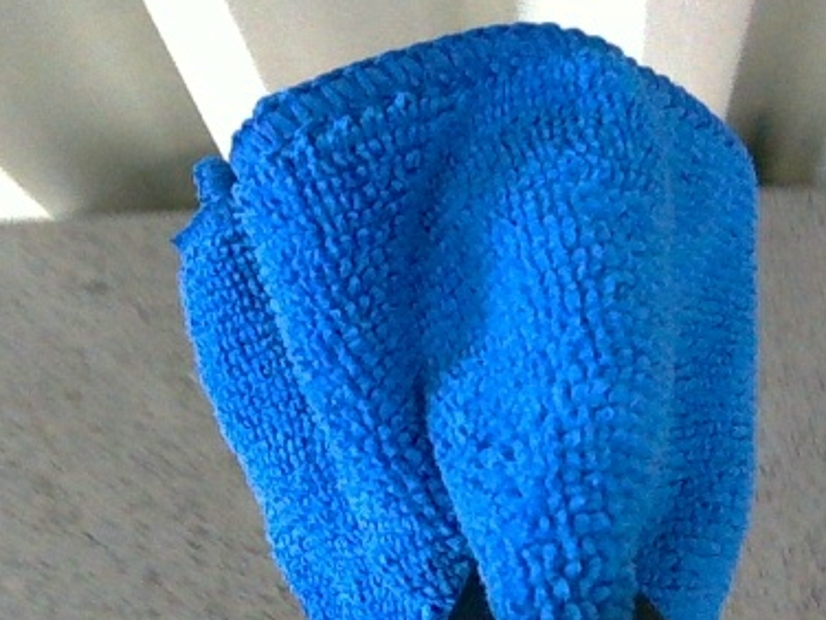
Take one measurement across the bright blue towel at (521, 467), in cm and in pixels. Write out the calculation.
True size ≈ 6.9 cm
Edge pixels: (249, 475), (752, 461)
Apparent size = √((752 − 249)² + (475 − 461)²) = 503 px
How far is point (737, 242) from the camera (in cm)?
12.6
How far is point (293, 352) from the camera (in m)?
0.10
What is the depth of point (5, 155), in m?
0.39
